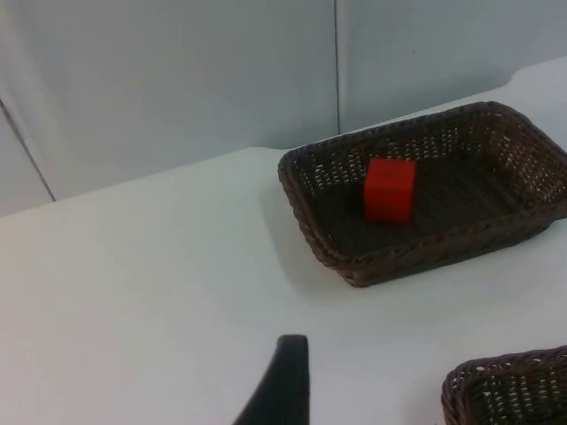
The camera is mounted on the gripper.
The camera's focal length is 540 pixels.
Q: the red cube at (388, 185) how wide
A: Approx. 5.0 centimetres
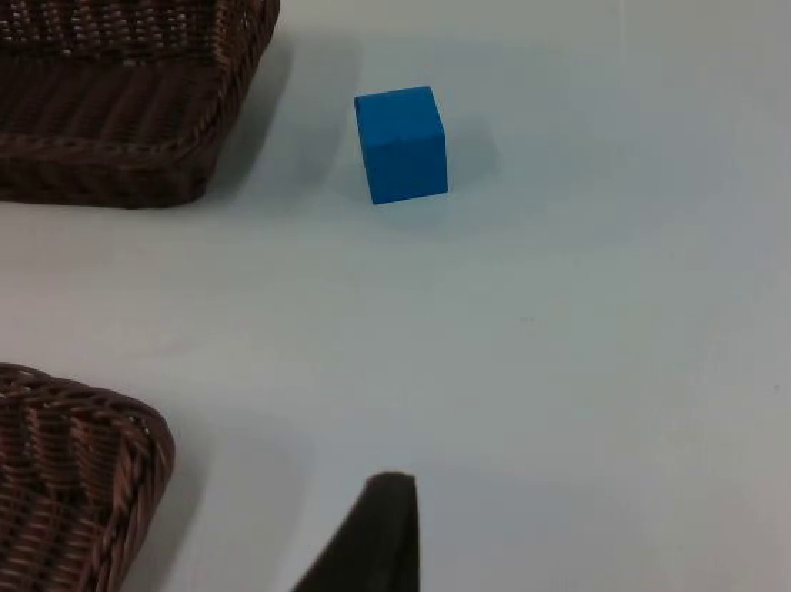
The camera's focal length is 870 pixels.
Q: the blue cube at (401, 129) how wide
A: Approx. 4.9 centimetres
